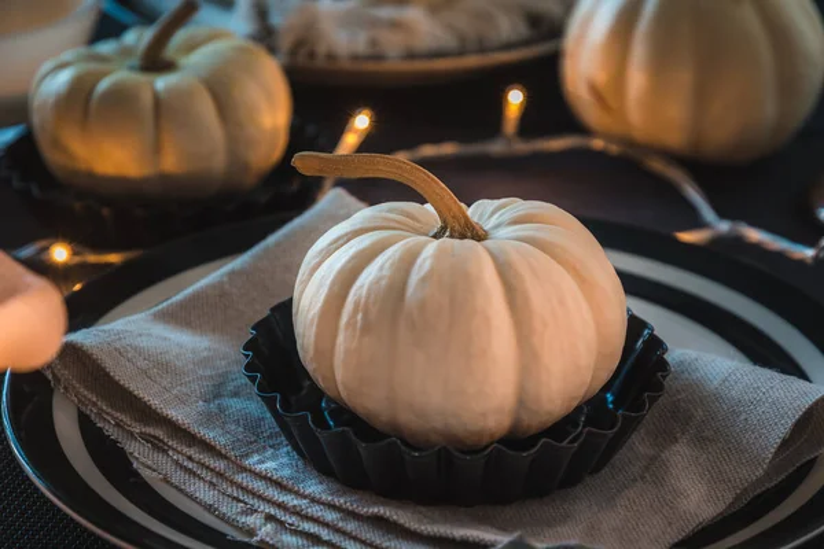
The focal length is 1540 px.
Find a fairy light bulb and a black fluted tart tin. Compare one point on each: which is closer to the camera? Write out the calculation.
Fairy light bulb: at (512, 110), depth ≈ 59.3 cm
Black fluted tart tin: at (445, 464), depth ≈ 36.3 cm
Compare the depths: 36.3 < 59.3
Answer: black fluted tart tin
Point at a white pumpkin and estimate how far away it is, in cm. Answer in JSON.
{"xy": [455, 310], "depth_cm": 35.8}
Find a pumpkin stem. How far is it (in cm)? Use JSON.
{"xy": [400, 174], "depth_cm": 38.0}
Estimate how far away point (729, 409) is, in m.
0.392
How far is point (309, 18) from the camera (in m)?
0.617
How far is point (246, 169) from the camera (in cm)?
54.3
